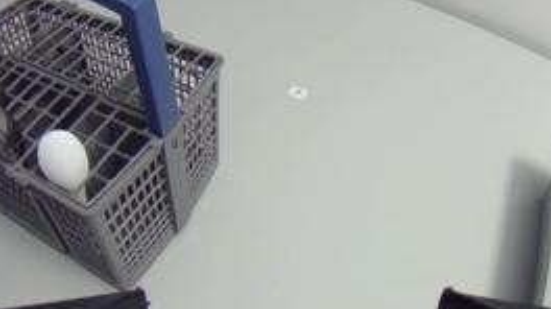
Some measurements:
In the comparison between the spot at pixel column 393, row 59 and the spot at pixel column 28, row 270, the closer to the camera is the spot at pixel column 28, row 270.
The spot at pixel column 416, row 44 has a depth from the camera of 55.8 centimetres.
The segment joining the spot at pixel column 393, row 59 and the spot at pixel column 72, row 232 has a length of 39.9 centimetres.
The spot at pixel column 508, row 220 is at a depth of 40.0 centimetres.
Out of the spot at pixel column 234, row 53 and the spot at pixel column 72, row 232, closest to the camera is the spot at pixel column 72, row 232.
